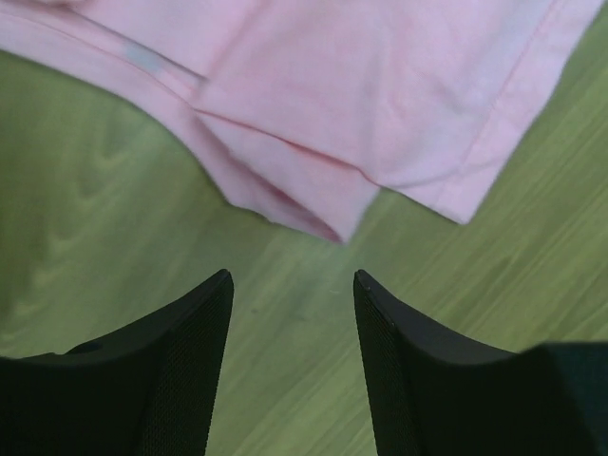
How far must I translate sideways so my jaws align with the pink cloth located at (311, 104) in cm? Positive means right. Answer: 0.8
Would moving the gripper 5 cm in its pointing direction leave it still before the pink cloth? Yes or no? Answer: yes
